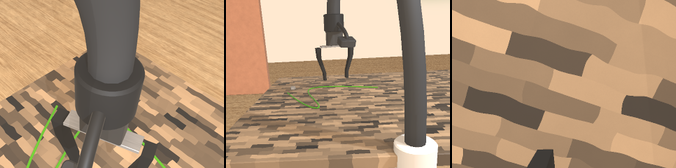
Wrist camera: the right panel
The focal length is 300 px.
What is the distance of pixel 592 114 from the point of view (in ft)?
0.686

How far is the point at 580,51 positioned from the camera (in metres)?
0.197

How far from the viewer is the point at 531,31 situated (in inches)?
7.77

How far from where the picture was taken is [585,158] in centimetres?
22.0

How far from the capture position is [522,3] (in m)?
0.193

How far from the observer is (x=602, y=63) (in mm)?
197

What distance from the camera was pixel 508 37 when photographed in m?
0.201
